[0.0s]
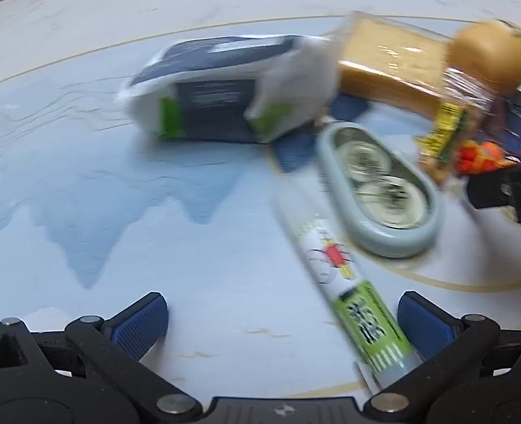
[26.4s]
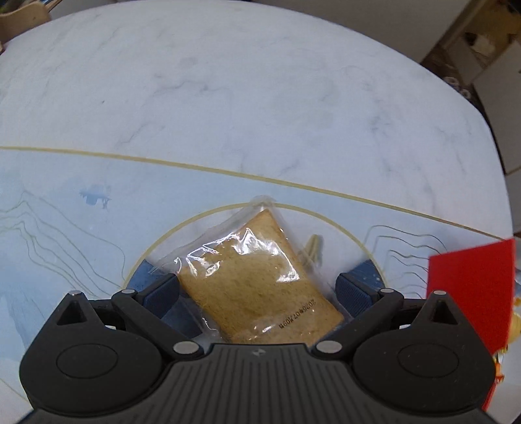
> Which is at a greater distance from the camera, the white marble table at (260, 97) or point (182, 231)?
white marble table at (260, 97)
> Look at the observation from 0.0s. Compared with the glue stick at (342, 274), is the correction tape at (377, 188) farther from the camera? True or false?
true
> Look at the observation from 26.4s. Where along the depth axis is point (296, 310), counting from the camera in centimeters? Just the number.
15.3
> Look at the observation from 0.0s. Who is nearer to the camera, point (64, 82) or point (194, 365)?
point (194, 365)
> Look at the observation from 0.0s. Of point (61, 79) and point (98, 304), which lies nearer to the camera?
point (98, 304)
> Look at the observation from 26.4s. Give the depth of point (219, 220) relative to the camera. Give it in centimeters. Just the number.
19.5
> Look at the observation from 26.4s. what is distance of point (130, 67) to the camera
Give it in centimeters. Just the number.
22.0
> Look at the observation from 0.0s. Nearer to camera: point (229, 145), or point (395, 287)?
point (395, 287)
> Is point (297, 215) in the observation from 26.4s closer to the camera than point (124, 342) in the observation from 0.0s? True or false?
false
